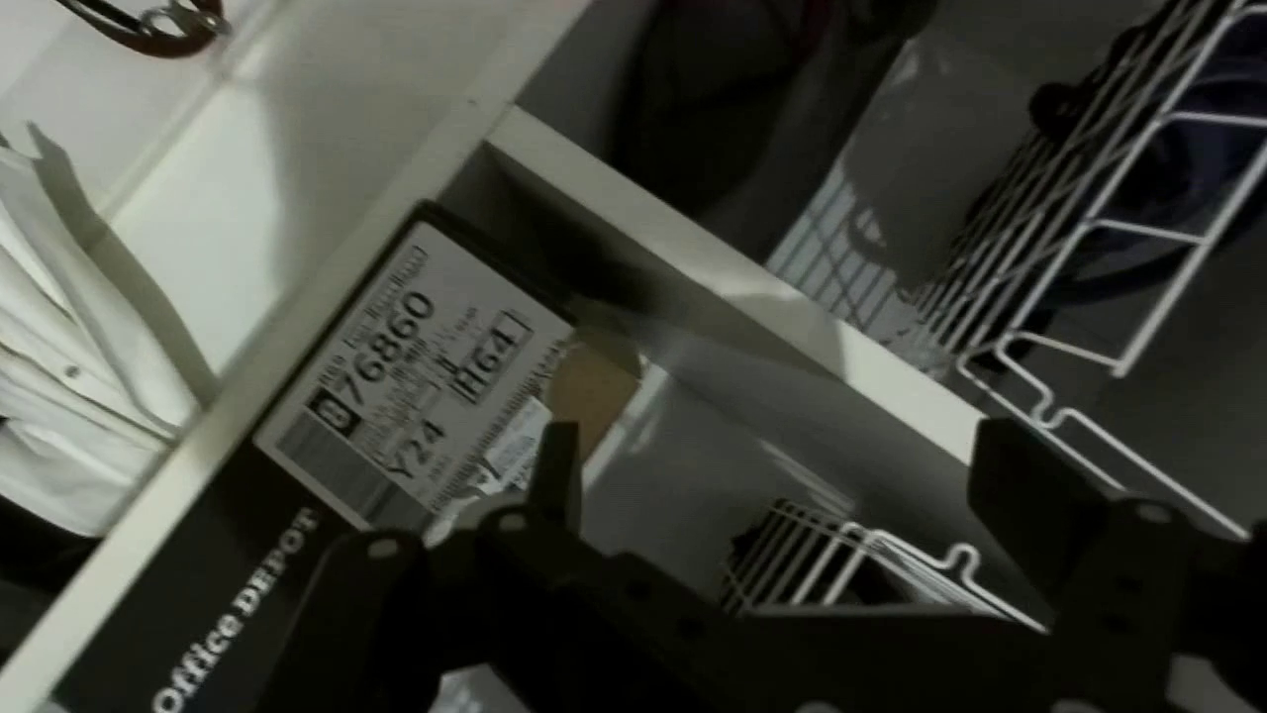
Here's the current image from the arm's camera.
Horizontal centring requires the white garment near (99, 404) to move toward the right.
If the white garment near (99, 404) were picked up and set down at the white label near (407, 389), it would have traveled across the image to the right.
the depth move for the white garment near (99, 404) to reach the white label, relative to the camera, is closer
